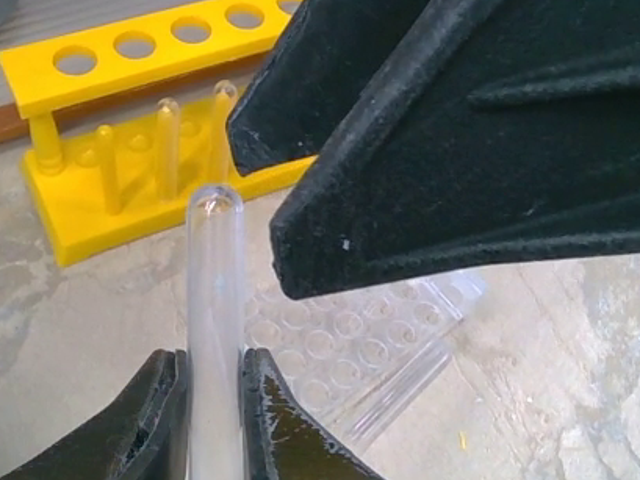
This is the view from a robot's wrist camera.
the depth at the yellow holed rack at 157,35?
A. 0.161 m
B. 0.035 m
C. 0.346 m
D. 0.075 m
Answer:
C
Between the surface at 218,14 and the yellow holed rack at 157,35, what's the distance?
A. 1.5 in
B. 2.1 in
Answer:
A
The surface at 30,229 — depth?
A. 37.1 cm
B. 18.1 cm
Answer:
A
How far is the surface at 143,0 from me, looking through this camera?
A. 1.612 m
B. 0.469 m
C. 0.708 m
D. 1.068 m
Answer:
B
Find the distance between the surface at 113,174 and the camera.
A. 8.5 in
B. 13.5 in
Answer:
B
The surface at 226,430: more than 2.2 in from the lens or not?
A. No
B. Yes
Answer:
B
